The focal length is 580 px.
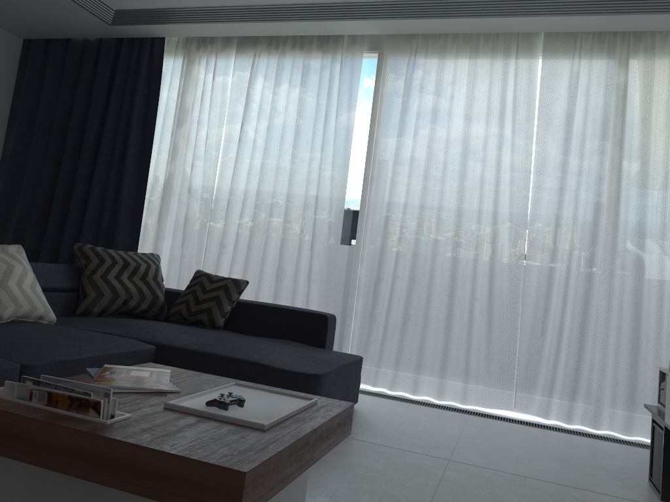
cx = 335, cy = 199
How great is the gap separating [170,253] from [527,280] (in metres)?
2.73

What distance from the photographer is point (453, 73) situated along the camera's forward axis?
4134mm

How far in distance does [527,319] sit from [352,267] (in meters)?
1.27

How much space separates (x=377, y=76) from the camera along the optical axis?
14.6 feet

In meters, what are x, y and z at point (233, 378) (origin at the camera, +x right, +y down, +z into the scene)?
(-0.48, 0.85, 2.75)

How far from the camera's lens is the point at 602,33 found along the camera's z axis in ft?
12.8

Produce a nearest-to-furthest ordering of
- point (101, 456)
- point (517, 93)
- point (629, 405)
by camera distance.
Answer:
point (101, 456)
point (629, 405)
point (517, 93)

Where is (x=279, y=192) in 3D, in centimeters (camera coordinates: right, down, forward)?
(-43, -5, 449)

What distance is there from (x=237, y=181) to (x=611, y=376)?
9.65ft

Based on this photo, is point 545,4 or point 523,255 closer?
point 545,4

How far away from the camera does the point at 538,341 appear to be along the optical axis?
368 cm

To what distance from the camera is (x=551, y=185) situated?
12.7ft

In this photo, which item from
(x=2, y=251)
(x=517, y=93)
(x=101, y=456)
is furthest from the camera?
(x=517, y=93)

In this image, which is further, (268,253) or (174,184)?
(174,184)

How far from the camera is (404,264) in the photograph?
13.4 ft

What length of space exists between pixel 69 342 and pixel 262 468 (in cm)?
164

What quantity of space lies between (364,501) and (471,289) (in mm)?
2104

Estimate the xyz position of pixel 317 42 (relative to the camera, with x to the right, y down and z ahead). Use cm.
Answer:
(-14, -125, 460)

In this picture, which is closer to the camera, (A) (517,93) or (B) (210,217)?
(A) (517,93)

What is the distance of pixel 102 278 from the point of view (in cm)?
356

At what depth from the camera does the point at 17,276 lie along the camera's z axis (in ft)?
9.34

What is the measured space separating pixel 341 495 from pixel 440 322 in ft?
6.75

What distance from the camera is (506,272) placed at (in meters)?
3.83
